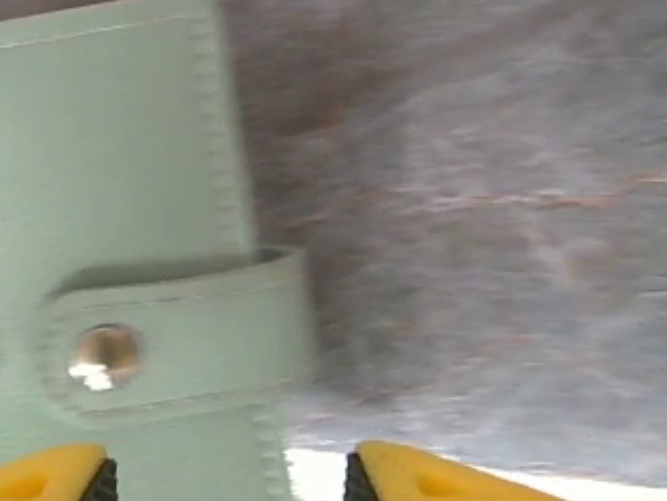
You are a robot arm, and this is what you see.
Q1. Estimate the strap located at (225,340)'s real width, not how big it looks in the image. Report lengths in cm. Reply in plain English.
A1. The real width of the strap located at (225,340) is roughly 2 cm.

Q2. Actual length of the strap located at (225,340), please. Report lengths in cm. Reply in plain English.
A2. Judging from the image, the strap located at (225,340) is about 4 cm long.

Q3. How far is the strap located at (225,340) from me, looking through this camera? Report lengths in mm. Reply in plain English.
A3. The depth of the strap located at (225,340) is 131 mm.

